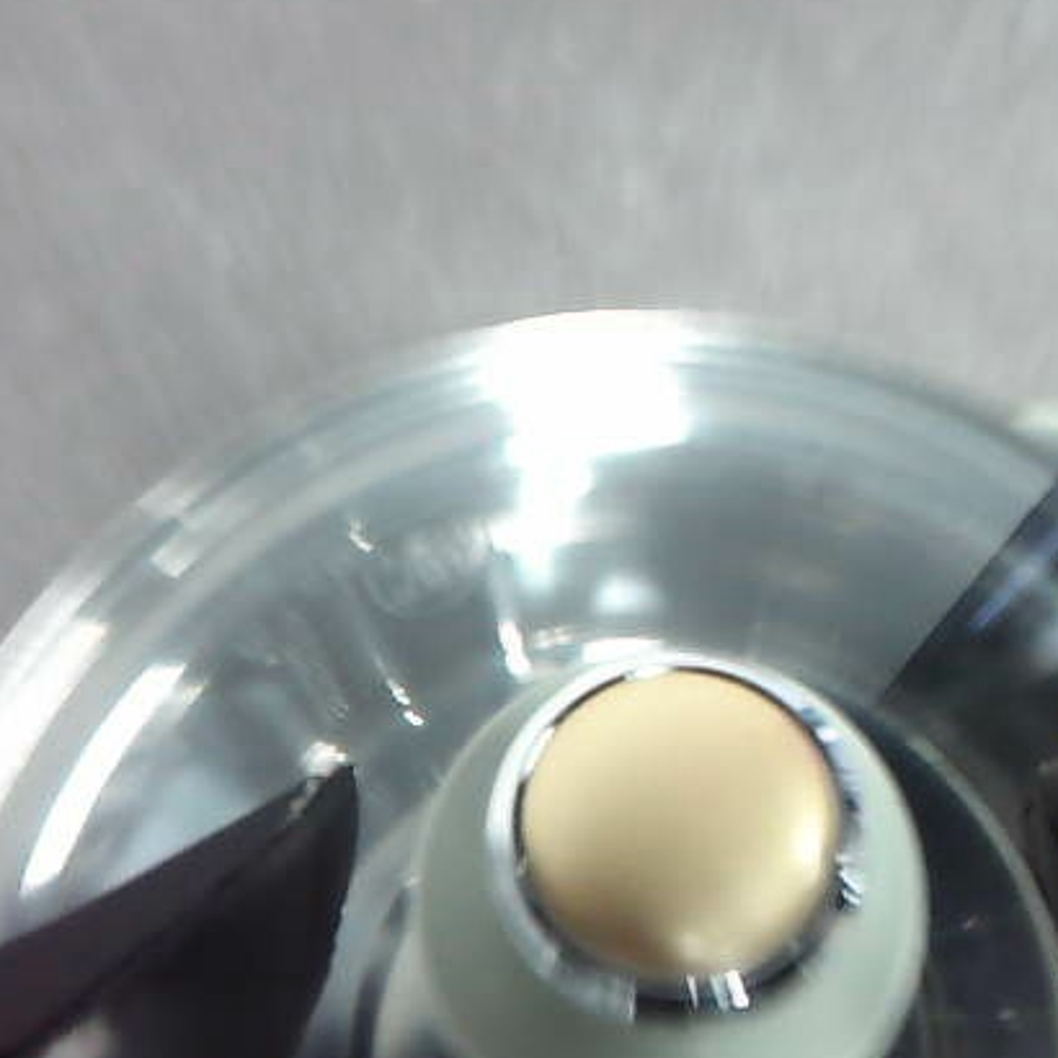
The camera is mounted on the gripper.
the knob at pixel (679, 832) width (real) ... 1.5 in
